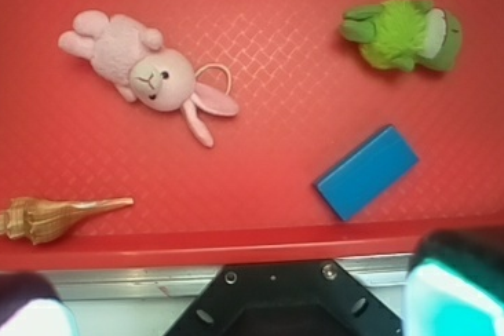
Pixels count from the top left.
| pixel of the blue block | (366, 171) |
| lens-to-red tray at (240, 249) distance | 28.3 centimetres |
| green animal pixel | (404, 33) |
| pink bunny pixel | (138, 70) |
